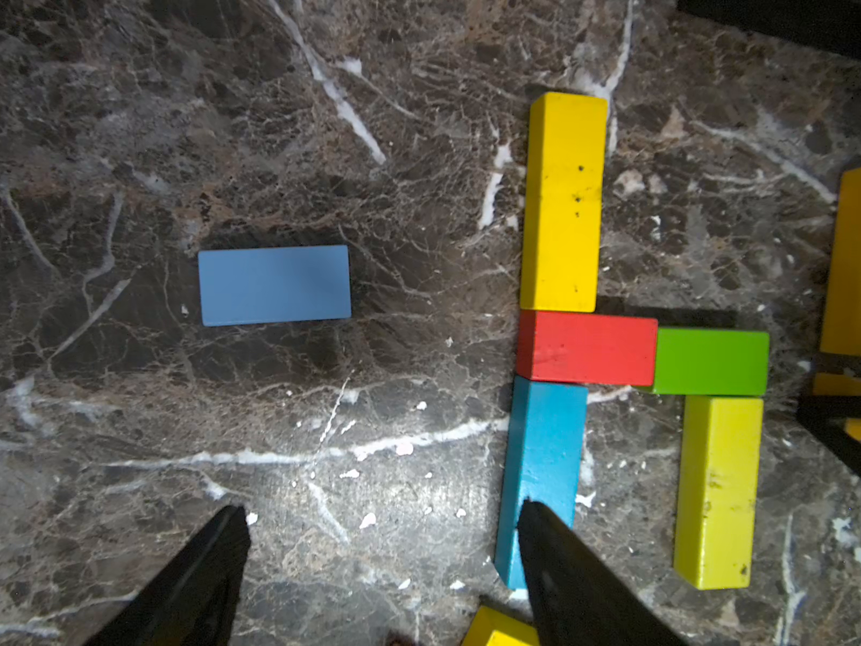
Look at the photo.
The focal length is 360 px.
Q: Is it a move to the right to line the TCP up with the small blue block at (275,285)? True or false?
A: False
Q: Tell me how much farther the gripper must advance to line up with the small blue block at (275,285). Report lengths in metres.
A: Something like 0.076 m.
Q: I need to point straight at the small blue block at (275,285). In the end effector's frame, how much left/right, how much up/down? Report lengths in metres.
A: Move the gripper 0.042 m left and 0.031 m up.
